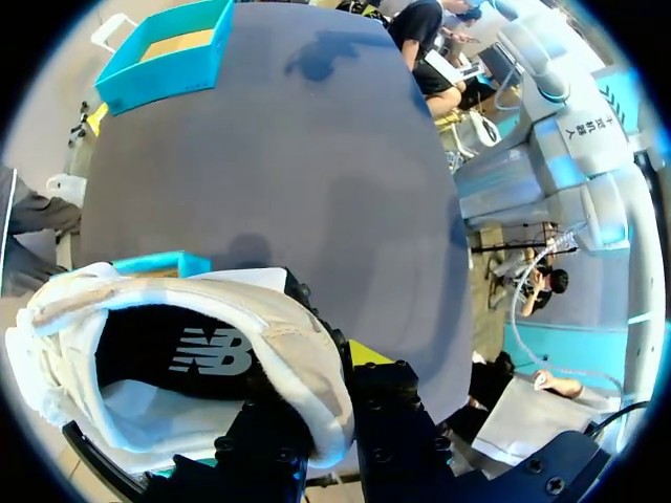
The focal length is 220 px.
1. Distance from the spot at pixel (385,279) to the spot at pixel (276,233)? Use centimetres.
24.0 centimetres
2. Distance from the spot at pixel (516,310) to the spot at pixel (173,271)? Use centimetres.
220.7 centimetres
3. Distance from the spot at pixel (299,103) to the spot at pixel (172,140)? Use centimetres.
29.5 centimetres
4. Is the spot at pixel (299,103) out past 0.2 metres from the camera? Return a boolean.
True
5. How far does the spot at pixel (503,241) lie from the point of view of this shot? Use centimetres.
178.1 centimetres
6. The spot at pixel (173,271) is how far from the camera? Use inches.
8.5 inches
